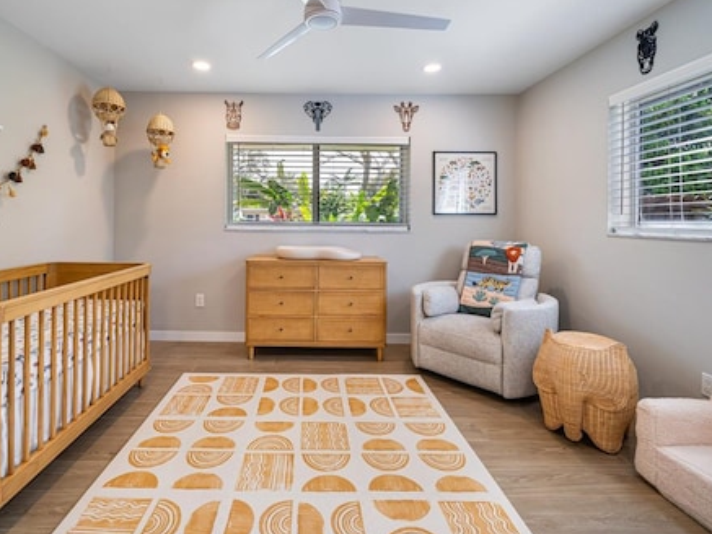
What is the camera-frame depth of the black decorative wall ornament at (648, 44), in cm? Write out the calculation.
Opposite edges: (650, 23), (646, 75)
True span across the line of sight ≈ 30.5 cm
Apparent span = sqrt((650 - 646)^2 + (75 - 23)^2) = 52 px
Focal length ≈ 380 px
Distance = focal length * true span / apparent span = 380 * 30.5 / 52 = 222.9 cm
